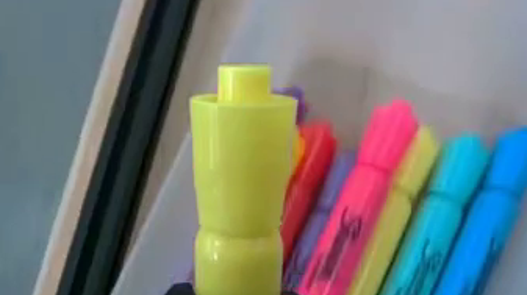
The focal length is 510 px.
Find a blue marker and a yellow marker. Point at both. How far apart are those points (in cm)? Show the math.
Blue marker: at (521, 149), depth ~ 19.7 cm
Yellow marker: at (243, 117), depth ~ 8.2 cm
Difference across the image ~ 12.0 cm
Depth difference = 19.7 - 8.2 = 11.5 cm
Straight-line distance = sqrt(difference across the image**2 + depth difference**2) = sqrt(12.0**2 + 11.5**2) = 16.6 cm
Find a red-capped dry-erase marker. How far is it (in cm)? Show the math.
Position in the image: (388, 135)
Edges: (339, 196), (378, 212)
Apparent size = sqrt((378 - 339)**2 + (212 - 196)**2) = 42 px
Physical size ~ 1.6 cm
Distance from the camera = focal length * physical size / apparent size = 510 * 1.6 / 42 = 19.4 cm
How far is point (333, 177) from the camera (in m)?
0.208
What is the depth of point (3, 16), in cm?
135.6
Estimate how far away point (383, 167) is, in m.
0.201
